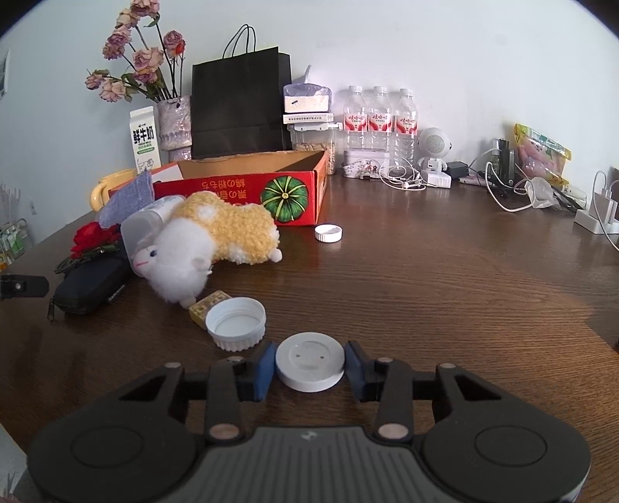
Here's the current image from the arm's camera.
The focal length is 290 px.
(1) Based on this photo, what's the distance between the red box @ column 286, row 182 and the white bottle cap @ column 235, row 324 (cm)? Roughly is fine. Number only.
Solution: 20
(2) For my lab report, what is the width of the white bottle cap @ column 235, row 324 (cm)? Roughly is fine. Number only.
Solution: 4
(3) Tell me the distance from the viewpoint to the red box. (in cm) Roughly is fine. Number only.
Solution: 33
